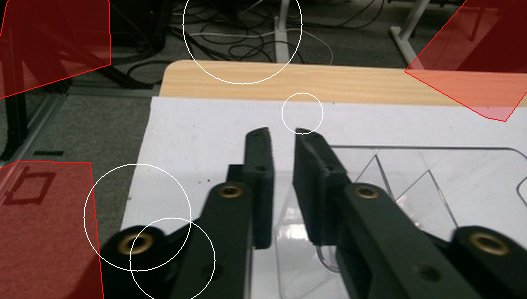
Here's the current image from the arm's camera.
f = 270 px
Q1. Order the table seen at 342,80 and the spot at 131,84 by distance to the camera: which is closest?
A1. The table seen at 342,80 is the nearer one.

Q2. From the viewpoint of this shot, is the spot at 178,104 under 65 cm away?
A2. yes

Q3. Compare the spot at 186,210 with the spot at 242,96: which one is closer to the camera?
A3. The spot at 186,210 is closer to the camera.

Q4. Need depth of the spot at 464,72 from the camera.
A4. 41.3 cm.

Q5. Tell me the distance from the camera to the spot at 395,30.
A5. 164.1 cm from the camera.

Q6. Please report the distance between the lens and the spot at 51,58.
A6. It's about 101.9 cm away.

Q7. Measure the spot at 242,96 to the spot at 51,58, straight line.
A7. Best guess: 107.3 cm.

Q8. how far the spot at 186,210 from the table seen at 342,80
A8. It comes to 27.3 cm.

